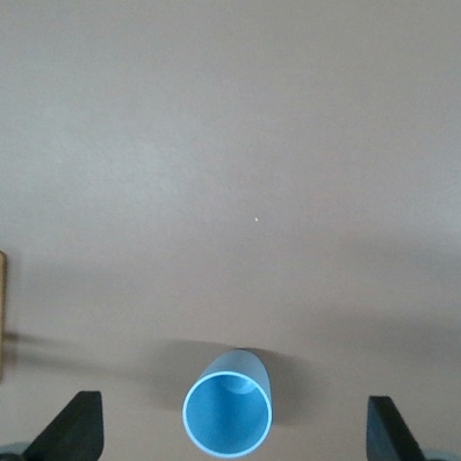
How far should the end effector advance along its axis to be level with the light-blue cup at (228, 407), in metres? Looks like 0.297 metres.
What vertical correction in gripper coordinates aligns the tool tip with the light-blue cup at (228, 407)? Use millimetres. Move 129 millimetres down.
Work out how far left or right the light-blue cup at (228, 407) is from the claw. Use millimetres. Around 28 millimetres left.
